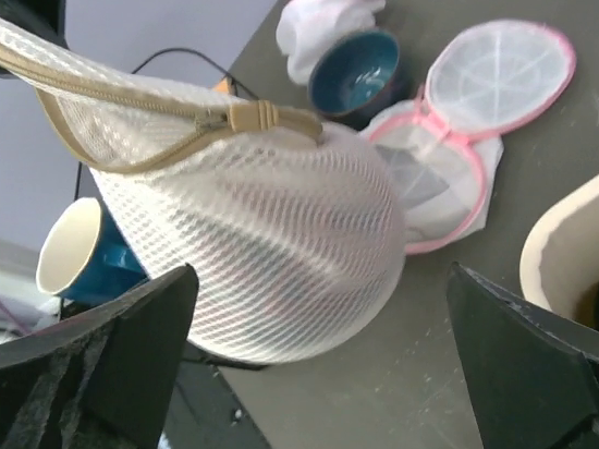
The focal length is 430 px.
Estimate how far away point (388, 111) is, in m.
0.523
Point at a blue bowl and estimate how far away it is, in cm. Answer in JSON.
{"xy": [359, 77], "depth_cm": 61.7}
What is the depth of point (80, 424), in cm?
8.0
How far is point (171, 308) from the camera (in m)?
0.126
